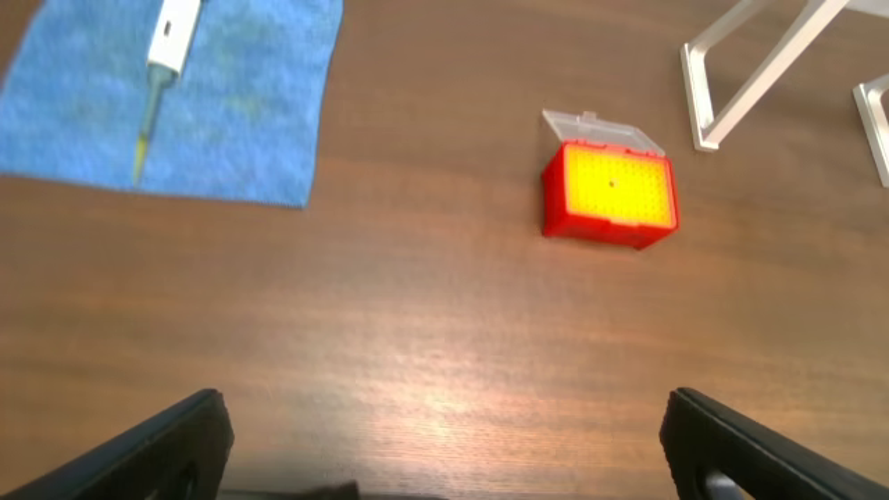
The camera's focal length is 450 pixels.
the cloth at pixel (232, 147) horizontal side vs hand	Left.
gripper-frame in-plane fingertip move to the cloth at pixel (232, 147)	Left: 0.227 meters, down: 0.034 meters.
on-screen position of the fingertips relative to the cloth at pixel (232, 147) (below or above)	Below.
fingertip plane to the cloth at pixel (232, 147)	0.365 meters.
